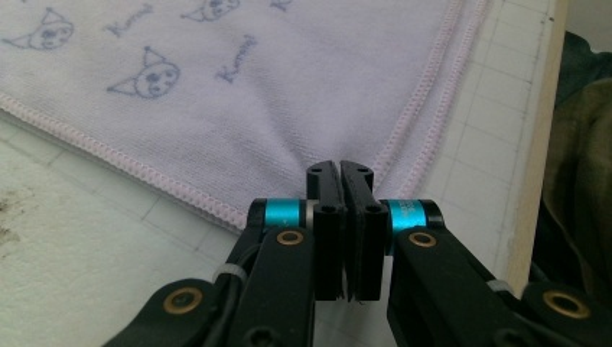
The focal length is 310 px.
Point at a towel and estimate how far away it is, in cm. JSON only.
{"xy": [212, 93], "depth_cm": 14.2}
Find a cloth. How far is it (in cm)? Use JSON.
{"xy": [576, 190], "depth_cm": 21.1}
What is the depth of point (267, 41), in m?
0.16
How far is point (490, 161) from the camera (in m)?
0.13
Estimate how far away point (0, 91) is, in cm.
13.9
